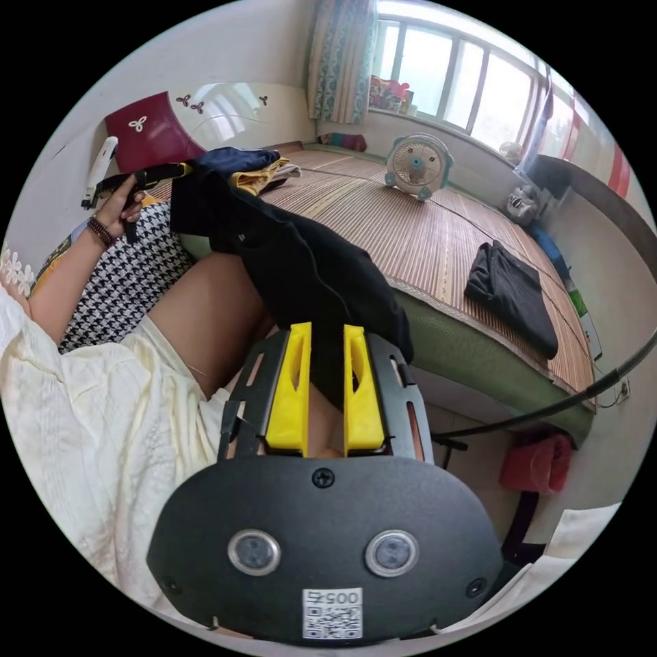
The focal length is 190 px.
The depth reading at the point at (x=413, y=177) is 848 mm.
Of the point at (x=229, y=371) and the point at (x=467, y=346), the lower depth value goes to the point at (x=229, y=371).
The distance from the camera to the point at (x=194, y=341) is 325 mm.
